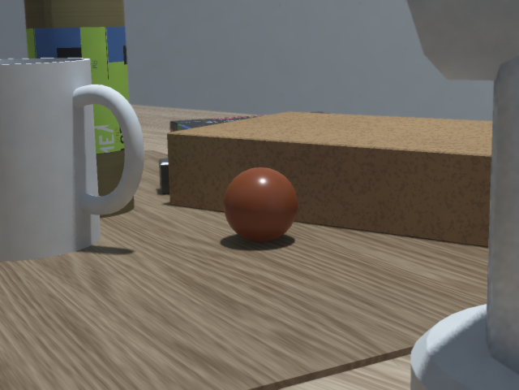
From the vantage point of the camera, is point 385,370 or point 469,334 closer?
point 469,334

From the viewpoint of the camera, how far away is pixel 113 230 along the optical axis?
48.9 cm

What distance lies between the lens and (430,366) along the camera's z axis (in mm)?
207

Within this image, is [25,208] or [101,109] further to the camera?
[101,109]

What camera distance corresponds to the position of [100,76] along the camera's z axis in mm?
506

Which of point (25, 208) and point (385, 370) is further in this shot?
point (25, 208)

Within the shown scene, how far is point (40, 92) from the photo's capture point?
0.42 metres

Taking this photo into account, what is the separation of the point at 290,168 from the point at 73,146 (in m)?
0.13

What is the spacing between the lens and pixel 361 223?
1.551 ft

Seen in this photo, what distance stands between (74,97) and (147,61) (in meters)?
3.63

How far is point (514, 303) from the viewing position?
19.8 centimetres

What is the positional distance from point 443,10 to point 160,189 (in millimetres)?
426

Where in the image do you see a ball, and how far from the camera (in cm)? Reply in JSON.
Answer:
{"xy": [260, 205], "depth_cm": 43.3}

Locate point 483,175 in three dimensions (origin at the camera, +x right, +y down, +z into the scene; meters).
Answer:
(0.113, -0.010, 0.427)

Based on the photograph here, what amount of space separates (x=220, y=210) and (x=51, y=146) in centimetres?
13.5

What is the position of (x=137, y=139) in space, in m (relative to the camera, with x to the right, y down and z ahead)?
(-0.061, -0.028, 0.425)

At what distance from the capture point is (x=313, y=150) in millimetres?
483

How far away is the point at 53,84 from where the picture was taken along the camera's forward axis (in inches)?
16.64
